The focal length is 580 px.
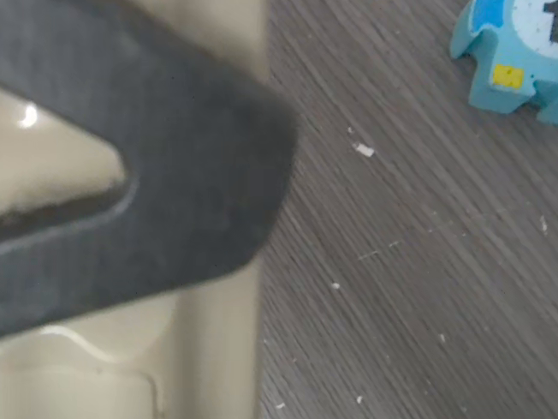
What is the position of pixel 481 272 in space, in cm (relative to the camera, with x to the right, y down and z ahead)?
(6.4, 2.0, 22.0)

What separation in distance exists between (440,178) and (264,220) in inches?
7.00

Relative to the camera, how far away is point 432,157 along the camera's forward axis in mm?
225

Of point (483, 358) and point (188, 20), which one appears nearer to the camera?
point (188, 20)

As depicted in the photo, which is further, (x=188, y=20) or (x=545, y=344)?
(x=545, y=344)

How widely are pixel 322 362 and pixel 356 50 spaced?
0.11 m

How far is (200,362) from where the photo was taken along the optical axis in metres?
0.07

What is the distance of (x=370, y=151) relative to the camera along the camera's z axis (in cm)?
22.4

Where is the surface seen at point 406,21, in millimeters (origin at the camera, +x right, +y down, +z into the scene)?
(44, -66, 233)

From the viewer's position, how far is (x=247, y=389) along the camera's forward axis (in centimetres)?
7.3

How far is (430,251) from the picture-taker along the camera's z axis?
0.720 ft

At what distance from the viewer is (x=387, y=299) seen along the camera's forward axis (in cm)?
21.6

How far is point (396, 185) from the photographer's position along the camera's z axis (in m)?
0.22

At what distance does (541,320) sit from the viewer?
21.9 cm

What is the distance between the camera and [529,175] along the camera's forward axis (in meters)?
0.23

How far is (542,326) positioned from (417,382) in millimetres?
44

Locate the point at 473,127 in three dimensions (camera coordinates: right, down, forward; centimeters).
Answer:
(6.5, -2.8, 22.8)

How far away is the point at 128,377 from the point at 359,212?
6.47 inches

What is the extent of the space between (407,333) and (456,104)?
0.08 metres

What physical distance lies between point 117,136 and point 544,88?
19.6cm

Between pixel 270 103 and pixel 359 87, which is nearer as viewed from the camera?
pixel 270 103
